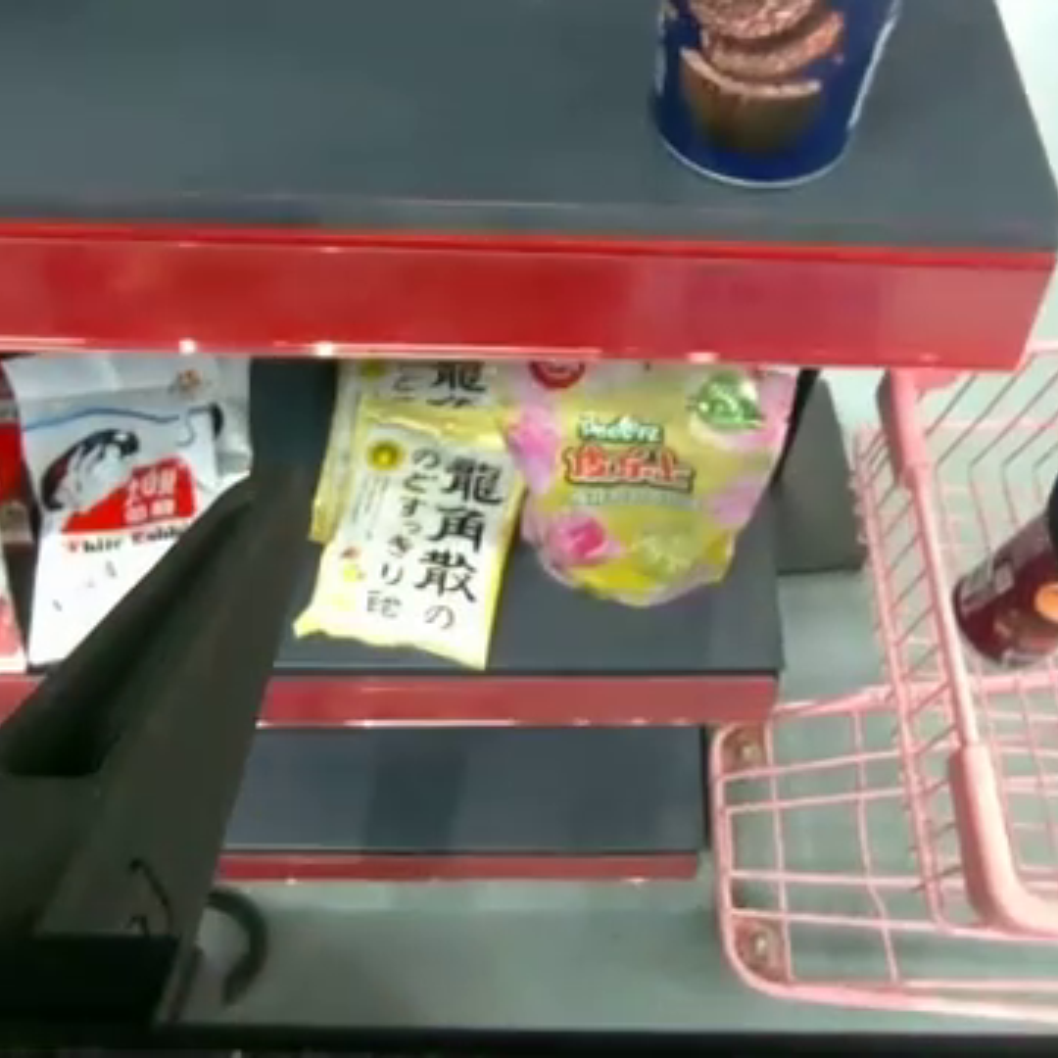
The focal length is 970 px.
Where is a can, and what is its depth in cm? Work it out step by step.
Location: (762, 60)
Endpoints: (653, 94), (865, 94)
Apparent size = 865 − 653 = 212 px
True size ≈ 6.2 cm
Distance from the camera = focal length × true size / apparent size = 970 × 6.2 / 212 = 28.4 cm
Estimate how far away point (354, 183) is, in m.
0.29
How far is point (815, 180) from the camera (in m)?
0.30
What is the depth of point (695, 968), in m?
1.06
